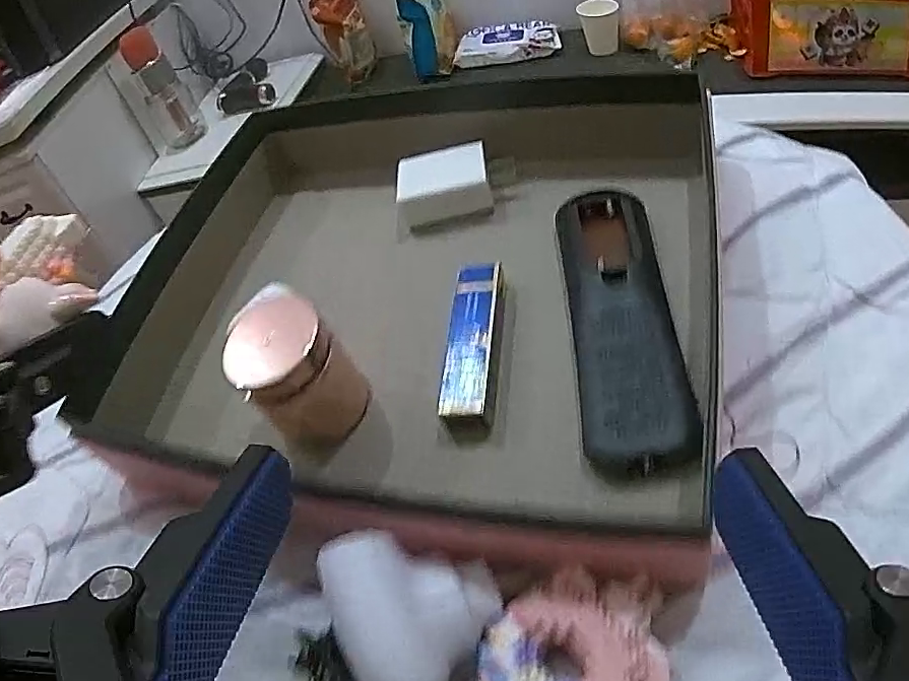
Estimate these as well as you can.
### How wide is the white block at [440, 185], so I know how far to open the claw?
Around 4.9 centimeters across.

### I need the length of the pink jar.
My estimate is 7.0 centimeters.

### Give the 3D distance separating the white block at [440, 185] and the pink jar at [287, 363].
Just about 14.0 centimeters.

